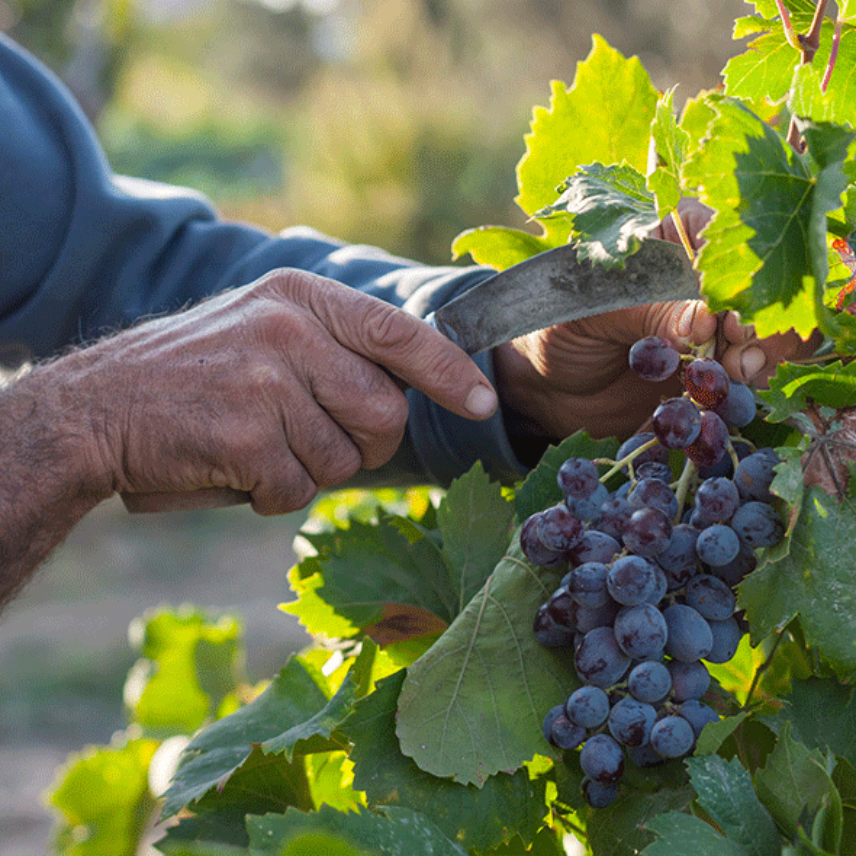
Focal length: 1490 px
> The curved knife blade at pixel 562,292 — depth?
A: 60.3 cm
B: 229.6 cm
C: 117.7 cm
A: 60.3 cm
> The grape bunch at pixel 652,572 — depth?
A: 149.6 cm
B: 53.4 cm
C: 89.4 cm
B: 53.4 cm
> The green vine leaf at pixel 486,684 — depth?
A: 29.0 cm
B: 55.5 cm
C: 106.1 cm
B: 55.5 cm
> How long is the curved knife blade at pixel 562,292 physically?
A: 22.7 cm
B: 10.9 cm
B: 10.9 cm
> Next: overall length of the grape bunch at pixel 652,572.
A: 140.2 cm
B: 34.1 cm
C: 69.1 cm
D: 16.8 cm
D: 16.8 cm
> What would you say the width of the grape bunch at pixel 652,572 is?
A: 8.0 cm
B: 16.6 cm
A: 8.0 cm
